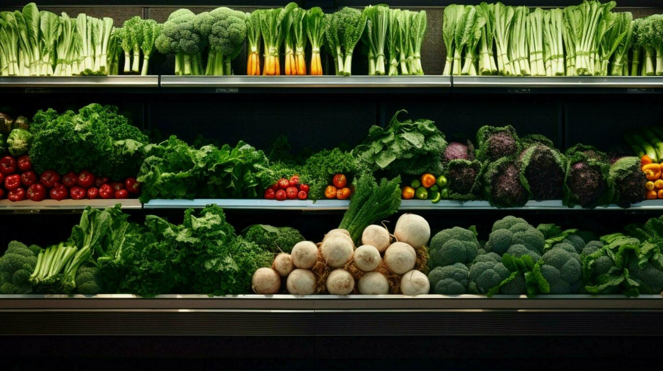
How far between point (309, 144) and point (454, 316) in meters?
1.86

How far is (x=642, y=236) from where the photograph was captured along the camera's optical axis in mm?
4161

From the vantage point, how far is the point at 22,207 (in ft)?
13.0

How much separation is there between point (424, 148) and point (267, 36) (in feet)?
4.72

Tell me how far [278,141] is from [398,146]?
989 mm

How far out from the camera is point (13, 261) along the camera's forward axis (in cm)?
375

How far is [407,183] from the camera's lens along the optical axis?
415cm

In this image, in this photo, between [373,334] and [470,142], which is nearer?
[373,334]

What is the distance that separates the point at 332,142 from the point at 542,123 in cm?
175

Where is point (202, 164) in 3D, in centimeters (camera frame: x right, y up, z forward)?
(-89, 15, 389)

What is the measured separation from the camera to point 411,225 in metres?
3.96

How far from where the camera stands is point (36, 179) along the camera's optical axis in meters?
4.03

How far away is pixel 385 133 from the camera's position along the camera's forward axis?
13.6ft

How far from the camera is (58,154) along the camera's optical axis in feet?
12.7

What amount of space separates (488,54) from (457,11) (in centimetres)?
41

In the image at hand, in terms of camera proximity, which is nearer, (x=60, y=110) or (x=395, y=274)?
(x=395, y=274)

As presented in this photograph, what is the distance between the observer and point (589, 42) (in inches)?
166

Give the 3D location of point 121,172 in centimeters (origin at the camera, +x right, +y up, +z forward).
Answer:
(-151, 9, 402)

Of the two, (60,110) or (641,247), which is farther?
(60,110)

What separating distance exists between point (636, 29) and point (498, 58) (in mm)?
1031

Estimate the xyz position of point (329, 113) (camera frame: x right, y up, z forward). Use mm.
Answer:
(-15, 603, 4686)
